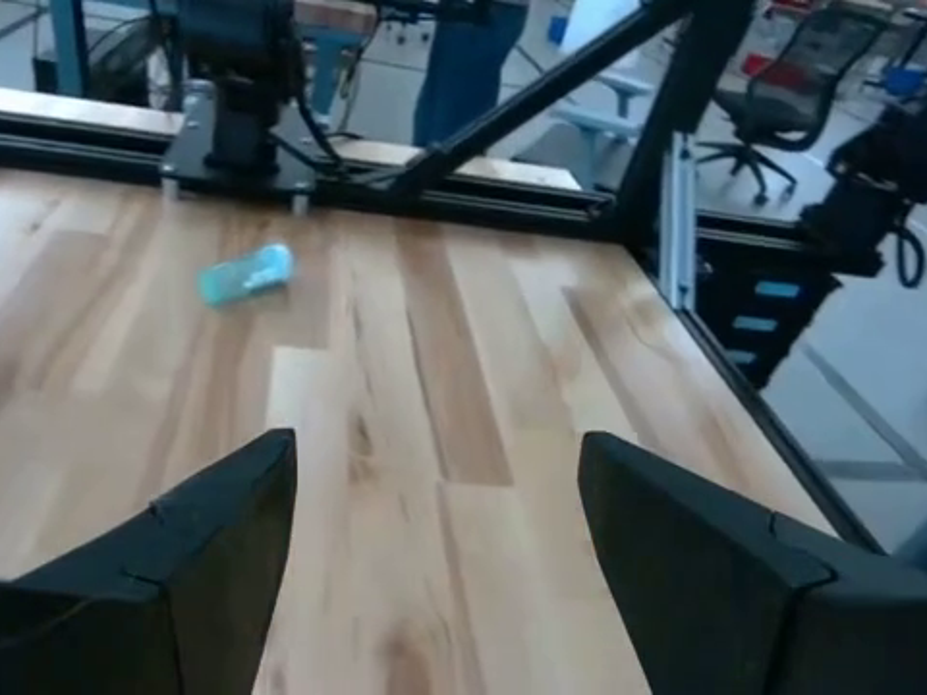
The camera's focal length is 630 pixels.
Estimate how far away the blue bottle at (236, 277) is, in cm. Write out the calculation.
Real size ≈ 6.5 cm
Edges: (199, 290), (292, 259)
Apparent size = √((292 - 199)² + (290 - 259)²) = 98 px
Distance from the camera = focal length · real size / apparent size = 630 · 6.5 / 98 = 41.8 cm
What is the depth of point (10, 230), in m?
0.44
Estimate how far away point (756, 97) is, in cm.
341.5
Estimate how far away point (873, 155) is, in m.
0.57
